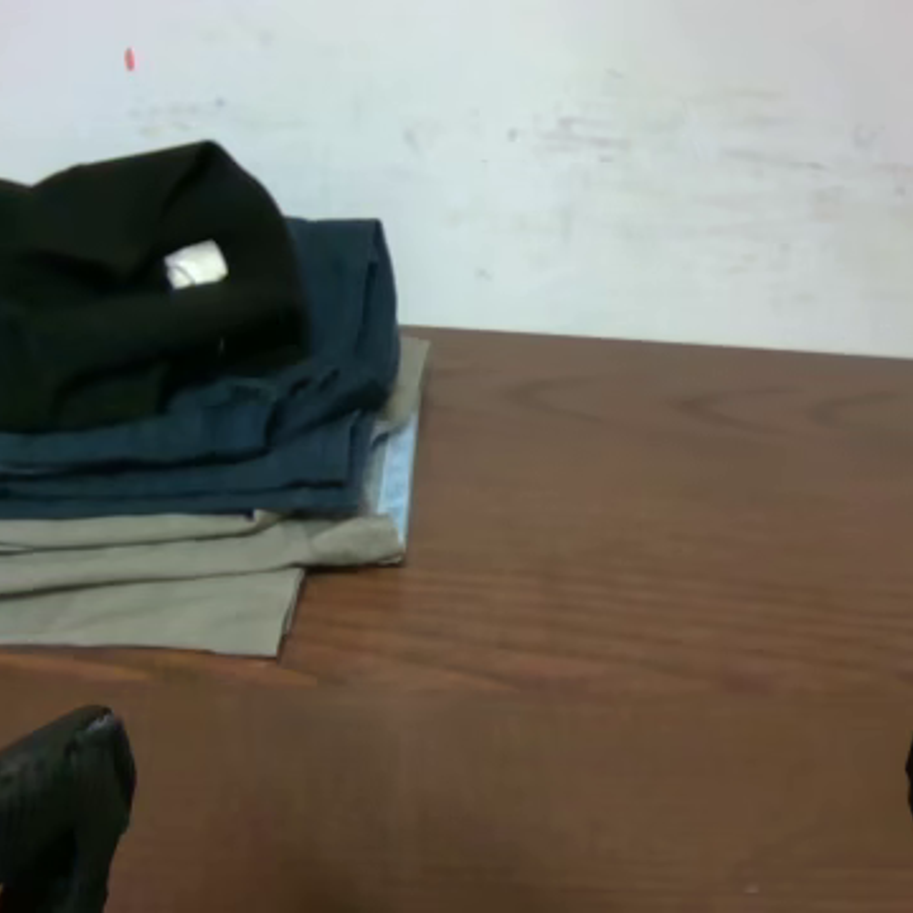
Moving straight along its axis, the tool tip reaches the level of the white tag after fourteen inches.
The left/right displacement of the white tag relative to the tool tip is seven inches to the left.
